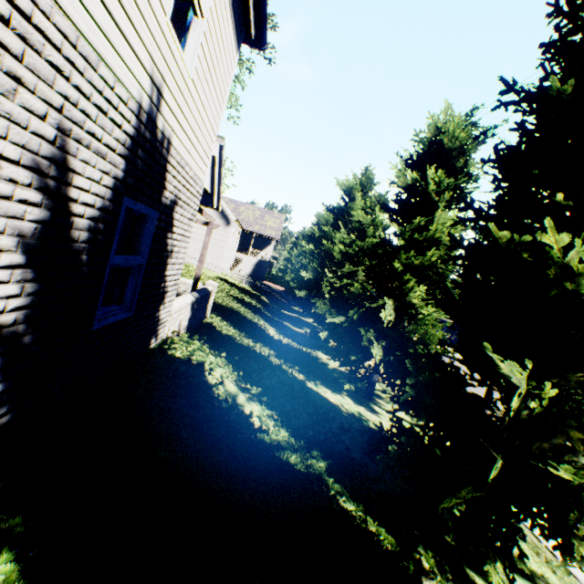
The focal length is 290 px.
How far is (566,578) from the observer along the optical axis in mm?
4957

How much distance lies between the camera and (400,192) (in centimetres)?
1056

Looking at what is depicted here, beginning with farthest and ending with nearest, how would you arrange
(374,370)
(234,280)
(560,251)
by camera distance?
(234,280), (374,370), (560,251)

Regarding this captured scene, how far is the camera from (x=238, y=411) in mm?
5090

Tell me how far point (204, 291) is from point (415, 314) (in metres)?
6.78

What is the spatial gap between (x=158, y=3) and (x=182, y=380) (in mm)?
4682

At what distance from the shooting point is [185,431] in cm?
378

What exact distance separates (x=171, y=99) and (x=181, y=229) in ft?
7.55

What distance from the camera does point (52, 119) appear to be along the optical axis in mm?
2086

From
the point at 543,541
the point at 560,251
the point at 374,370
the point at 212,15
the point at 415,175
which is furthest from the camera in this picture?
the point at 374,370

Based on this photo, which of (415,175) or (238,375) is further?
(415,175)

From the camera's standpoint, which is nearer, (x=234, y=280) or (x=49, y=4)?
(x=49, y=4)

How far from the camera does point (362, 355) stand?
933 centimetres

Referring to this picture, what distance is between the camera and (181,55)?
3.65 metres

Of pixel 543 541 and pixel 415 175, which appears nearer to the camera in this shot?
pixel 543 541

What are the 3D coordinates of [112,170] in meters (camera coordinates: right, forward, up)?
(-1.81, 2.95, 1.23)

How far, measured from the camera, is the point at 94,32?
2240 millimetres

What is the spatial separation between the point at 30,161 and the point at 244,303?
18.3 meters

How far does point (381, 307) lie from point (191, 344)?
6456mm

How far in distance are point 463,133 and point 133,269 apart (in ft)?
33.3

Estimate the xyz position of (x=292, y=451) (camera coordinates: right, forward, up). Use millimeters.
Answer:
(7, 4797, -2616)

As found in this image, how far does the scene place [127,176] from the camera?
10.6ft

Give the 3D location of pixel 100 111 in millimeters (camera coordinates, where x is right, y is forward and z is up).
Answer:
(-1669, 2549, 1573)
